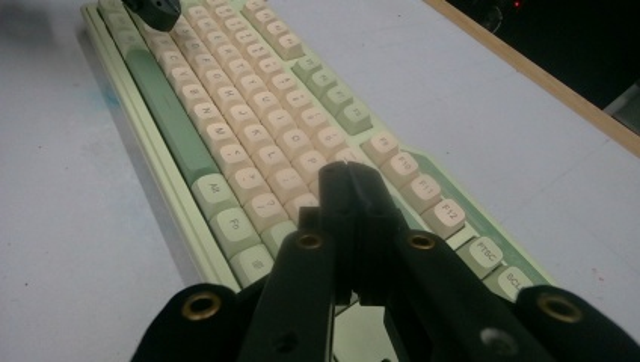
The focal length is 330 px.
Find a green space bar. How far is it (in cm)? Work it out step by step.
Pixel: (189, 153)
Edge pixels: (156, 121), (181, 108)
Size in pixels = √((181 - 156)² + (121 - 108)²) = 28 px
Real size ≈ 1.6 cm
Depth = focal length × real size / size in pixels = 330 × 1.6 / 28 = 18.9 cm
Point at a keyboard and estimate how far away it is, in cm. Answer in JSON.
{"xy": [245, 112], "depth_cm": 20.3}
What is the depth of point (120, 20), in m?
0.24
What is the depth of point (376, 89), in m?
0.30
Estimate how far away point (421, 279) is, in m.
0.06
